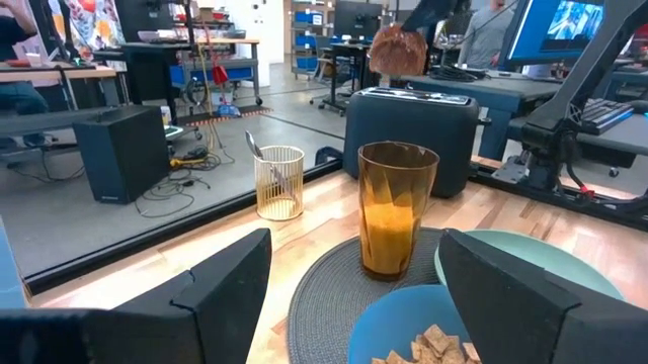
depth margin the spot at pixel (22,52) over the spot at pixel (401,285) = 201 cm.
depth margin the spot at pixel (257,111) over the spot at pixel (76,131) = 279 cm.
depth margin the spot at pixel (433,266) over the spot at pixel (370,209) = 6 cm.
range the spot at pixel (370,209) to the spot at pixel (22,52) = 324 cm.
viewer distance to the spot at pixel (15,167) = 275 cm.
